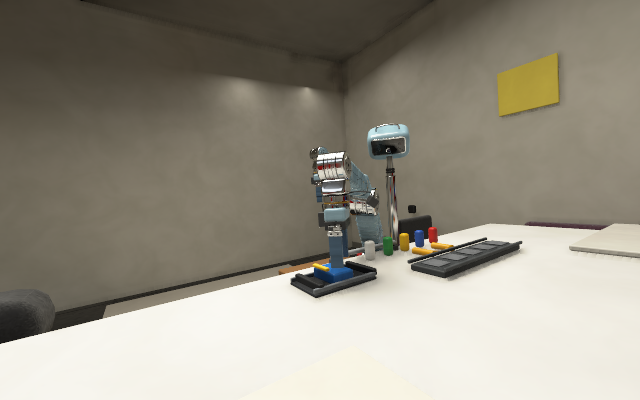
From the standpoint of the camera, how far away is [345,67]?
14.454 feet

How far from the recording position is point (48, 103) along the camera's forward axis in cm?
258.8

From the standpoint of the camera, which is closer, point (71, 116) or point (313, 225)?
point (71, 116)

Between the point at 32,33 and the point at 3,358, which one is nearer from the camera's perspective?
the point at 3,358

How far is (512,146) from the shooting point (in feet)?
8.335

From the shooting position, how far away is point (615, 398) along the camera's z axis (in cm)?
27.6

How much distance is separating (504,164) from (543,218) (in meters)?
0.575

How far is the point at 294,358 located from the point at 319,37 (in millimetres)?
4054

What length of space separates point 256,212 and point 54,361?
3.305 m

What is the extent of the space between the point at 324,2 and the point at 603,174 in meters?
2.988

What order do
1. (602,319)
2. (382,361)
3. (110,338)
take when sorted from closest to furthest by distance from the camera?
(382,361) → (602,319) → (110,338)

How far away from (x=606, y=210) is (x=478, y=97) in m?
1.418

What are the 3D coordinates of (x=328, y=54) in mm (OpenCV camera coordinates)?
(128, -2185, 4142)

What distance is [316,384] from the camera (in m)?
0.308

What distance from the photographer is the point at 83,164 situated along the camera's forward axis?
272.2cm

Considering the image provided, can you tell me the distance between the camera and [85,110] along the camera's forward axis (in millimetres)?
2733

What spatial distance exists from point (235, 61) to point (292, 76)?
82.2 cm

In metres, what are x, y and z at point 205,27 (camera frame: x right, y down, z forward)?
(-1.362, -2.053, 3.282)

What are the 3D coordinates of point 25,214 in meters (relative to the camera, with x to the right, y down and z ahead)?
(-2.669, 0.131, 2.499)

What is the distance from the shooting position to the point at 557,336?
388 mm

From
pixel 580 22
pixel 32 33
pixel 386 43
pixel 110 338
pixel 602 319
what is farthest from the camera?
pixel 386 43

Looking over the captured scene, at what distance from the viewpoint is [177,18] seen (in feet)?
10.119
